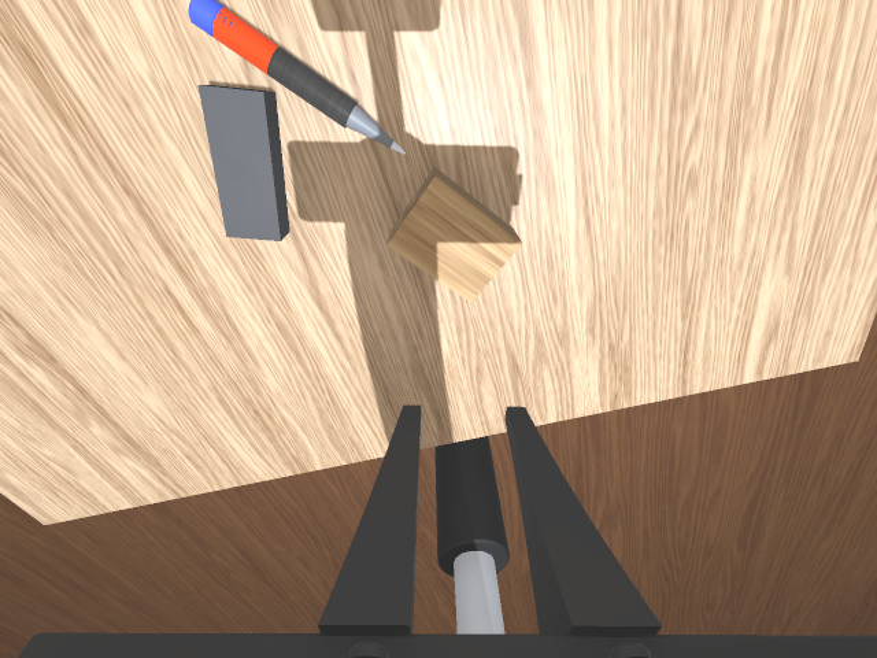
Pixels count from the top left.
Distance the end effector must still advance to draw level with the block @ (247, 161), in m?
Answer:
0.177
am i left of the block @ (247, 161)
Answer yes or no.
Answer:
no
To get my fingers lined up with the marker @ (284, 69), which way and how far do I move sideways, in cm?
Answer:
left by 9.2
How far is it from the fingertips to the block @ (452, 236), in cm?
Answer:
16.7
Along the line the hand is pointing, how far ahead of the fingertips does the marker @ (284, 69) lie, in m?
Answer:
0.183
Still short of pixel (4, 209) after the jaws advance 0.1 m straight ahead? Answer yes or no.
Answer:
yes
